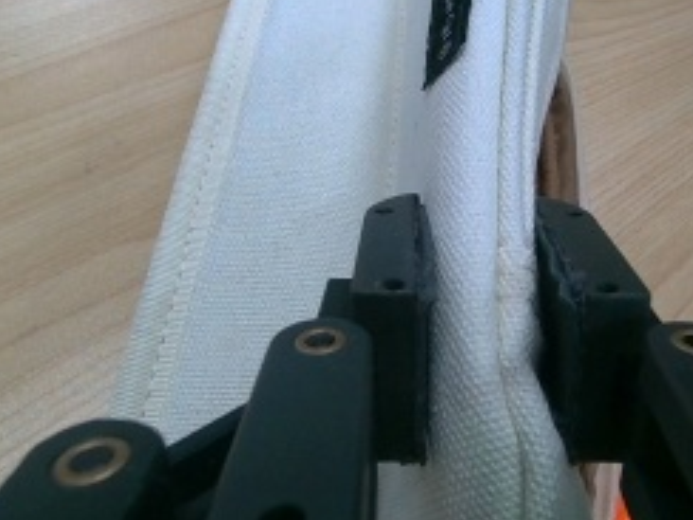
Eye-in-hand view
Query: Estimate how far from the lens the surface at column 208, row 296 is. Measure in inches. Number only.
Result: 6.6
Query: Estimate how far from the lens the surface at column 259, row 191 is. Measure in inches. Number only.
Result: 7.1
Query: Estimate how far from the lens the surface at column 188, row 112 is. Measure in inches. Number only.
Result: 7.8
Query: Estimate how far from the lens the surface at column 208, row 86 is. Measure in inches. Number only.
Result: 7.8
